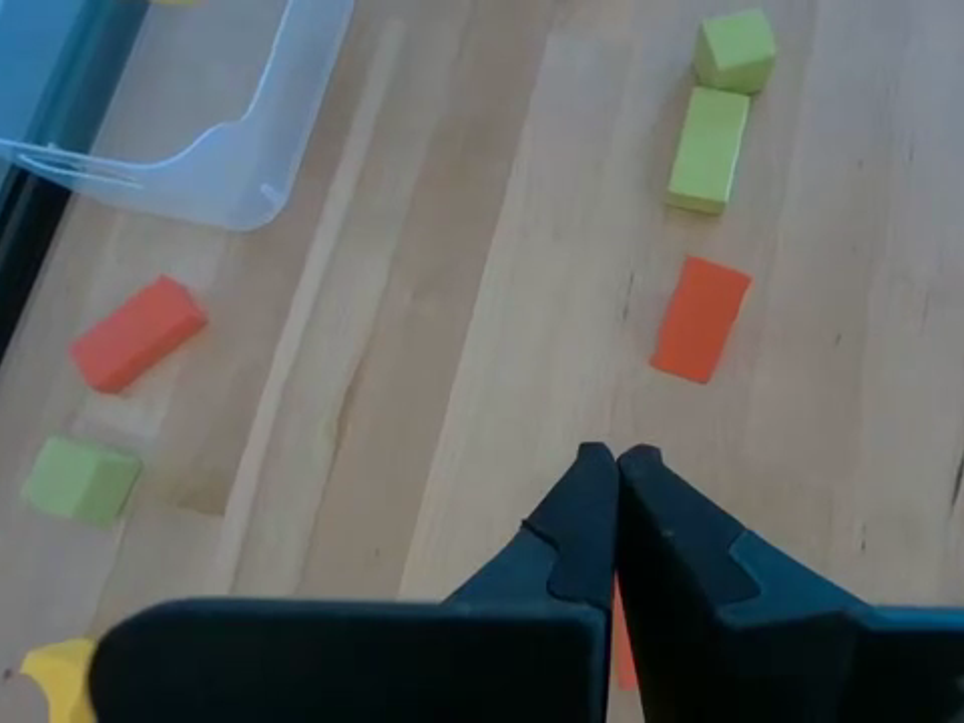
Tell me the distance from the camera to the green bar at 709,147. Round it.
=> 0.33 metres.
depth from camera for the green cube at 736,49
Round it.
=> 0.33 metres.
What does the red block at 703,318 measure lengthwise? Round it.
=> 0.06 metres.
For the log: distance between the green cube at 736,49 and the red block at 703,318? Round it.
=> 0.14 metres.
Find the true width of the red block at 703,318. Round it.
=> 0.03 metres.
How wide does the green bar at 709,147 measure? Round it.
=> 0.03 metres.
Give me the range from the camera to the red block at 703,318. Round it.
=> 0.31 metres.
